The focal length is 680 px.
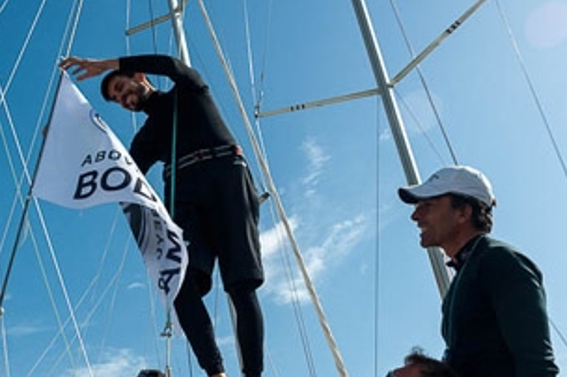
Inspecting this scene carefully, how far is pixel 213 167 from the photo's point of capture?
349cm

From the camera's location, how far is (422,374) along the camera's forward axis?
2.10 m

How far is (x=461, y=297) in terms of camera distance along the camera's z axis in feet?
8.21

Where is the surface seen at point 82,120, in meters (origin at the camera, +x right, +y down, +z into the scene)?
(-0.98, -0.33, 3.27)

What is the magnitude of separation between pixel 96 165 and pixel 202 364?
42.3 inches

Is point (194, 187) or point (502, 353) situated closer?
point (502, 353)

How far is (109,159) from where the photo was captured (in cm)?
313

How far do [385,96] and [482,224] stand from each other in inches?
241

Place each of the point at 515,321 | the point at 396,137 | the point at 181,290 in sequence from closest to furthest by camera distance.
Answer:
1. the point at 515,321
2. the point at 181,290
3. the point at 396,137

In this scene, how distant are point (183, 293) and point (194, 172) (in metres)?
0.63

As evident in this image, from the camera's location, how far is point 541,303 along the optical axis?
7.45 feet

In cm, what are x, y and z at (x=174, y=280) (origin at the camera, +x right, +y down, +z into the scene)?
(-47, 40, 289)

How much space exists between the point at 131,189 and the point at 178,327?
28.9 inches

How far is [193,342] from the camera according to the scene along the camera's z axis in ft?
10.8

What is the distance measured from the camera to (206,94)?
146 inches

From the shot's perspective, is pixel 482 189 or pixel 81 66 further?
pixel 81 66

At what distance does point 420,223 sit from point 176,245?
1039 millimetres

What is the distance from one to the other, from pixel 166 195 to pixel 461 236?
157 cm

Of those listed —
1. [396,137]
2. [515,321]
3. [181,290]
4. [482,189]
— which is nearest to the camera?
[515,321]

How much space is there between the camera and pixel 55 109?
130 inches

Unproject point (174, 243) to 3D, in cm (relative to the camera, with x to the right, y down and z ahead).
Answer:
(-48, 24, 293)

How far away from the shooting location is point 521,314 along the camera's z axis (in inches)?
87.6

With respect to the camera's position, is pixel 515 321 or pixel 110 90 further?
pixel 110 90
